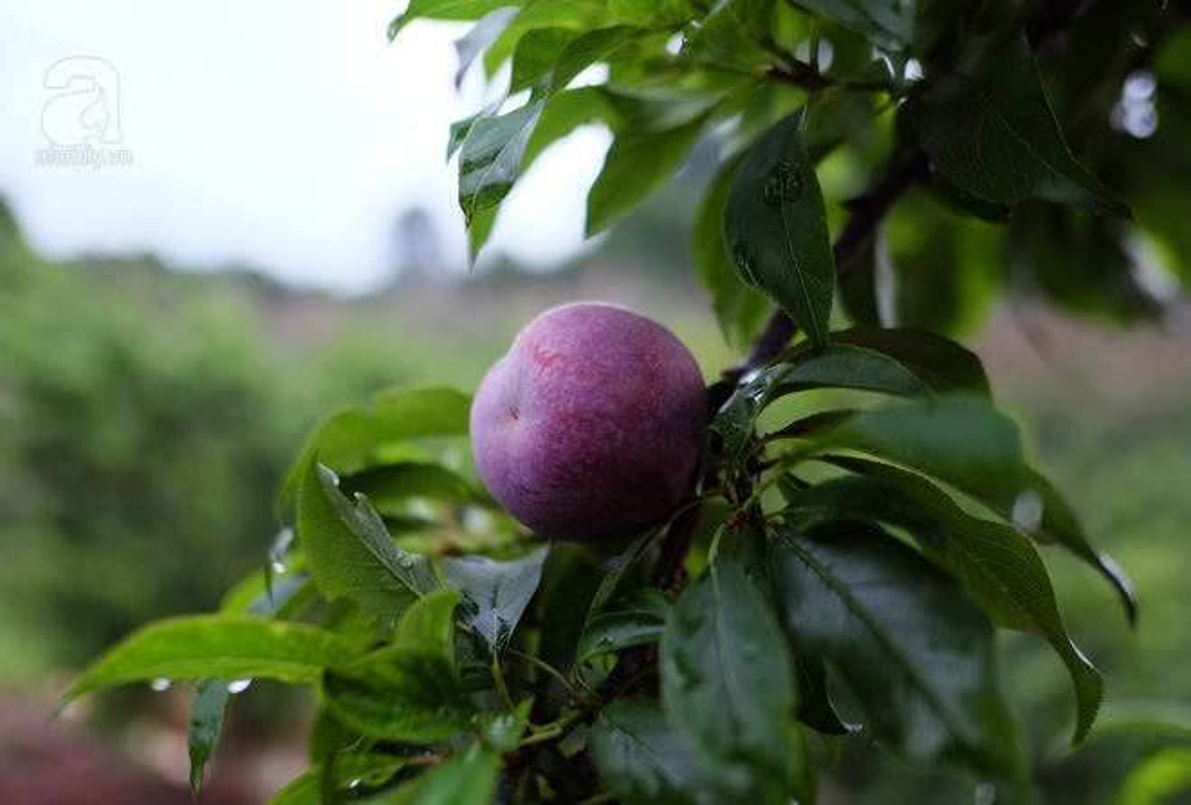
(1) What's the distance from my viewpoint to the wet leaf with water droplet at [782, 228], in mm? Tell me briefly.
Solution: About 254 mm from the camera.
(2) What depth does the camera see the tree branch at [845, 248] at, in mm? Tell me briefly.
Solution: 313 mm.
(3) What distance is the sunlit leaf at [215, 650] from the camera at, in mm? Tell me briefly.
Solution: Looks like 210 mm.
